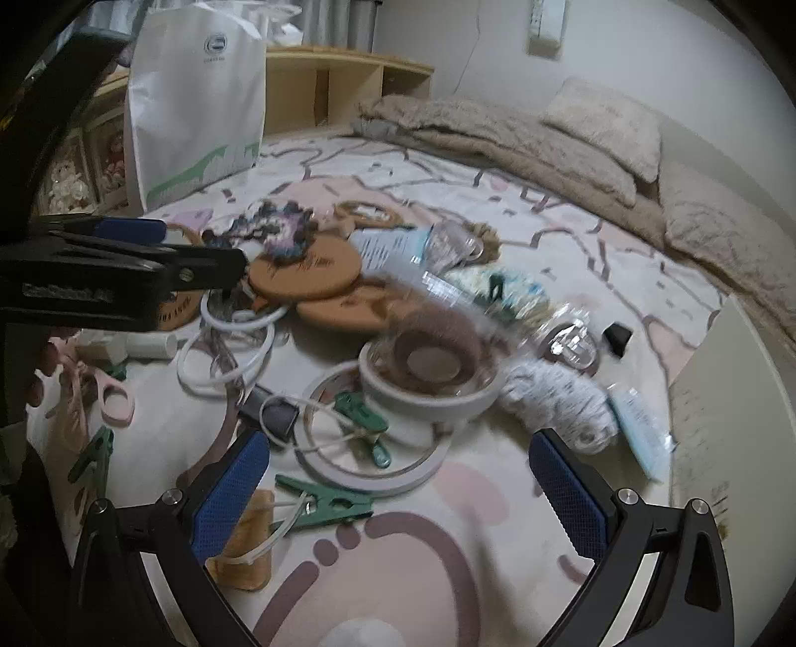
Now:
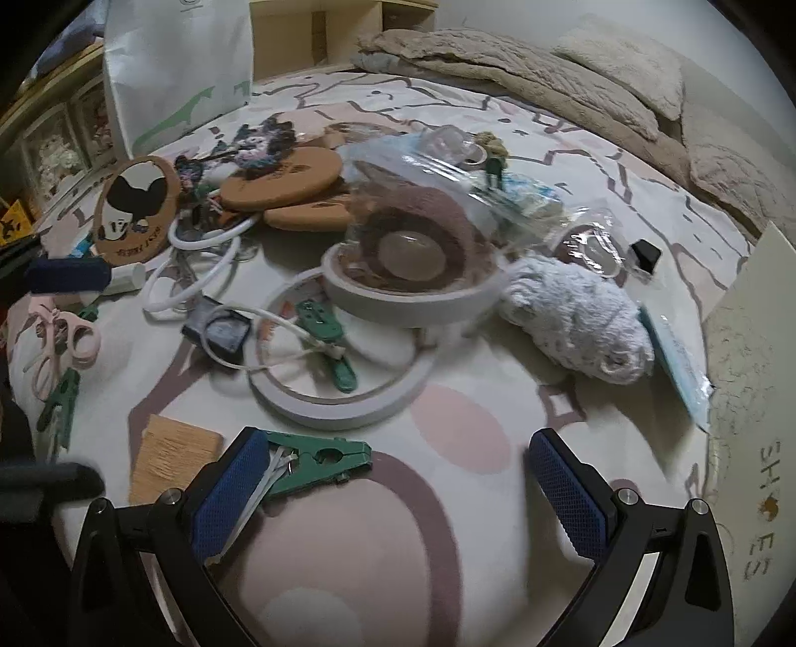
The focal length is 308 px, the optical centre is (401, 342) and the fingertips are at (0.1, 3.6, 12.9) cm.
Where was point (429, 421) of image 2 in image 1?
[447, 488]
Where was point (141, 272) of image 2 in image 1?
[173, 342]
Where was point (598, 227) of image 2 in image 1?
[577, 324]
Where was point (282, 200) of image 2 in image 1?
[312, 295]
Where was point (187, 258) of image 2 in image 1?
[220, 335]
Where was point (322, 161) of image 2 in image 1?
[344, 257]
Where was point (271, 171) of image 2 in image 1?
[297, 261]
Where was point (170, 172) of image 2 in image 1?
[198, 243]
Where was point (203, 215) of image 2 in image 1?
[234, 295]
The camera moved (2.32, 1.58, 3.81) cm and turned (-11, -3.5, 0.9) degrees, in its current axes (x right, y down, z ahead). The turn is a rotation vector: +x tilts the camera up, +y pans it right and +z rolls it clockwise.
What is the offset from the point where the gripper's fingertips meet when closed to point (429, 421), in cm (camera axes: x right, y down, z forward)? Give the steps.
In image 1: (447, 488)
Lens distortion: too large to triangulate
Depth ≈ 12.0 cm
Right of the camera = (x − centre x) × depth ÷ focal length = (429 − 401) × 12.0 ÷ 308 = 1.1 cm
Down from the camera = (y − centre y) × depth ÷ focal length = (421 − 342) × 12.0 ÷ 308 = 3.1 cm
Offset = (right, down, depth) − fingertips = (1.1, 3.1, 12.0) − (0.1, 3.6, 12.9) = (1.0, -0.5, -0.9) cm
Between the fingers? yes
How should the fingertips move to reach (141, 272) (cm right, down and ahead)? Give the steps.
In image 1: (173, 342)
Lens distortion: too large to triangulate
Depth ≈ 15.8 cm
Right of the camera ≈ -18.7 cm
Down from the camera ≈ -5.0 cm
Offset = (right, down, depth) − fingertips = (-18.7, -5.0, 15.8) − (0.1, 3.6, 12.9) = (-18.8, -8.6, 2.9) cm
Between the fingers? no
